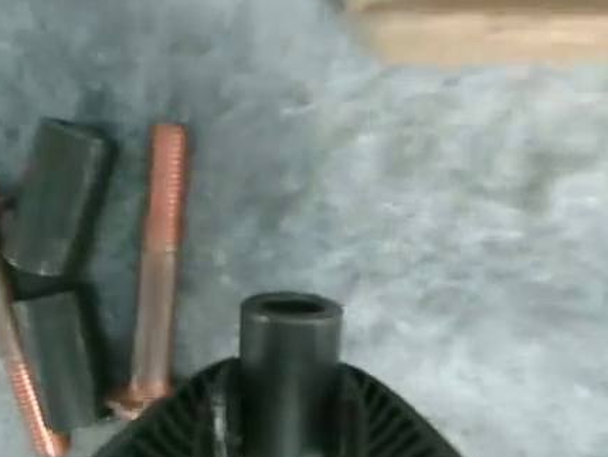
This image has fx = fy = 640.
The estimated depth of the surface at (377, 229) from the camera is 144 mm.
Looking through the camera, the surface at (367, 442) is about 102 mm away.
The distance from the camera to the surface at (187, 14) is 145 mm.
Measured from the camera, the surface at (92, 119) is 152 mm away.
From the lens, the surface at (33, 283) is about 153 mm away.
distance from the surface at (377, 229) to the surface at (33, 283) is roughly 82 mm
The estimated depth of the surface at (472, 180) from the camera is 138 mm.
